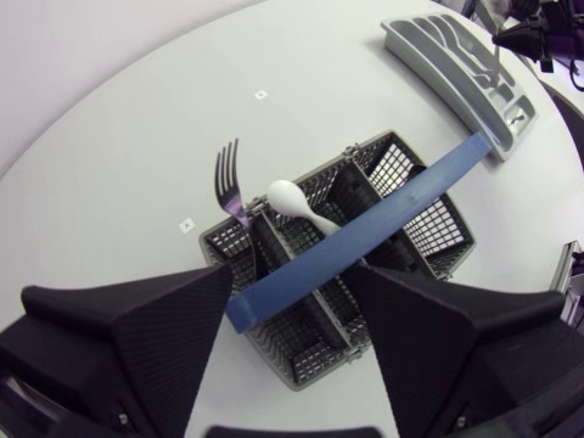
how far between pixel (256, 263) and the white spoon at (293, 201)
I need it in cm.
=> 6.9
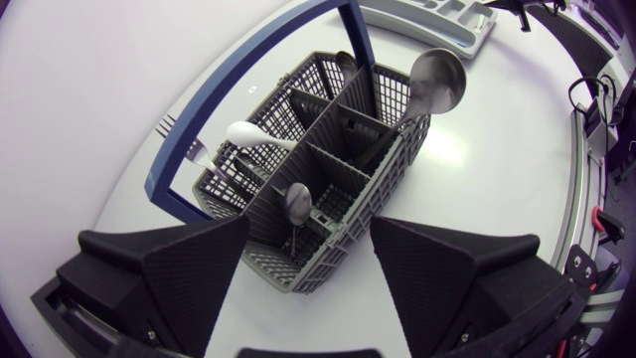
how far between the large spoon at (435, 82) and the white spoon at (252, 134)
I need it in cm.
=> 17.5
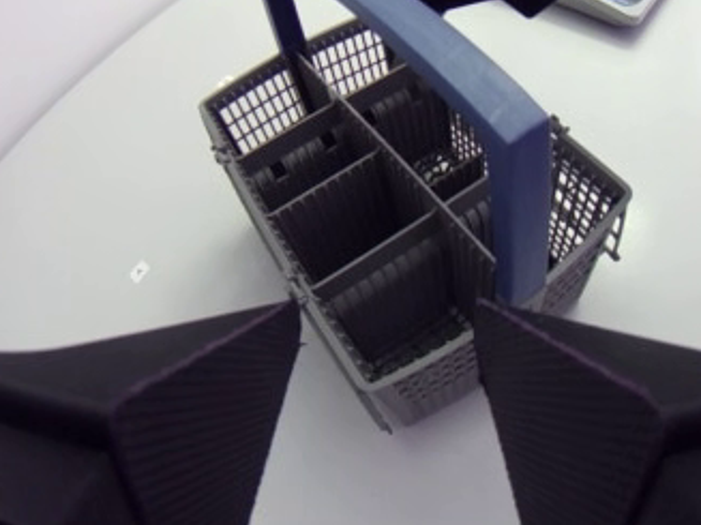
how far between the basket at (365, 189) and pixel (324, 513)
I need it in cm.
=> 20.0
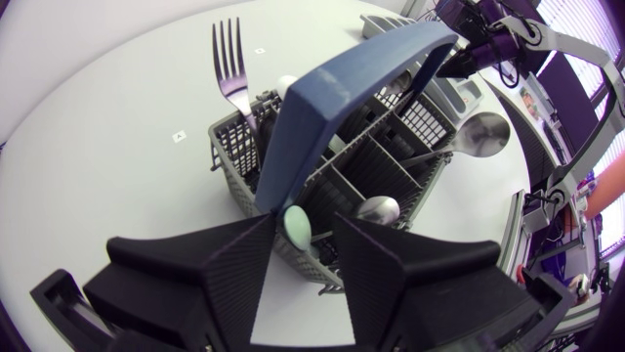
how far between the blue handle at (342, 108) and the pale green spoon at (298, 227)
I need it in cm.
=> 7.6
